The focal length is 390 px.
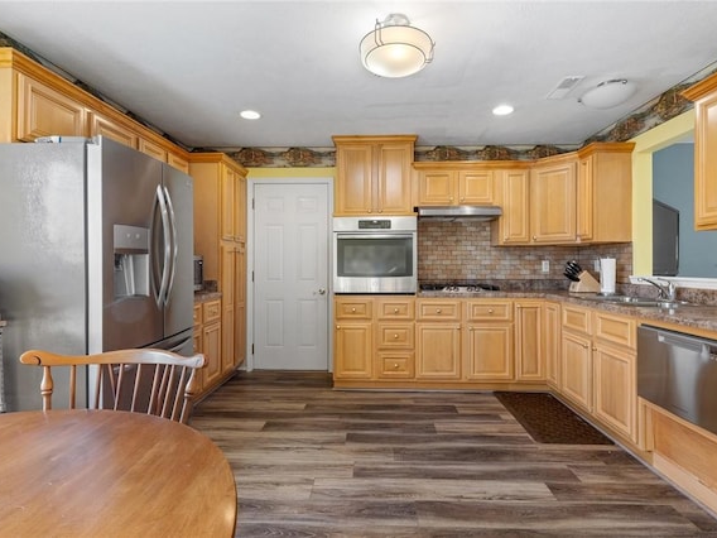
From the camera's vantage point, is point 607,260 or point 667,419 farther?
point 607,260

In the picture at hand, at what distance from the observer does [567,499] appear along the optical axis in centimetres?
195

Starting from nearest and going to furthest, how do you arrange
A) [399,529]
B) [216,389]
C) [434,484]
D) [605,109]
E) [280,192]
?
1. [399,529]
2. [434,484]
3. [605,109]
4. [216,389]
5. [280,192]

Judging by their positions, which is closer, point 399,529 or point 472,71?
point 399,529

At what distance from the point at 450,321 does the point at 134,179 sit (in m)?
2.67

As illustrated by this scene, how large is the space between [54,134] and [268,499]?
2.27 metres

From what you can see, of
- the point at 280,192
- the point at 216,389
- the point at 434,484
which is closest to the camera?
the point at 434,484

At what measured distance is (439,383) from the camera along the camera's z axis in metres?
3.60

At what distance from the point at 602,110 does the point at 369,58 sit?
2.25 meters

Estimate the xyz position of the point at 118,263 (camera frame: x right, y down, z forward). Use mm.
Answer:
(-1268, -31, 2096)

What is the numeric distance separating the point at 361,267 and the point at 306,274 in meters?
0.88

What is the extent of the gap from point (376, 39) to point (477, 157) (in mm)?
2448

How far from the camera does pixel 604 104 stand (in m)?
2.79

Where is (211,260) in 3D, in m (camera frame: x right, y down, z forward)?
(-1.37, -0.08, 3.70)

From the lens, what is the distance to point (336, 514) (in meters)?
1.84

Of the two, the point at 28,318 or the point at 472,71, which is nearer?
the point at 28,318

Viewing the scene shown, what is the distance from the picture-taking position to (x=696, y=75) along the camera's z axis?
2520 millimetres

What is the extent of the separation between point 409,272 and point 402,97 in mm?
1507

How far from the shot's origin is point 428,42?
191 cm

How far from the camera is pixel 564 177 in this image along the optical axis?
3587 mm

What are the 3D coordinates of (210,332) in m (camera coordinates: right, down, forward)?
(-1.27, 0.54, 3.39)

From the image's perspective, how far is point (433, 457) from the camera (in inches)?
93.2

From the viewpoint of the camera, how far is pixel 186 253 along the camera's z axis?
106 inches
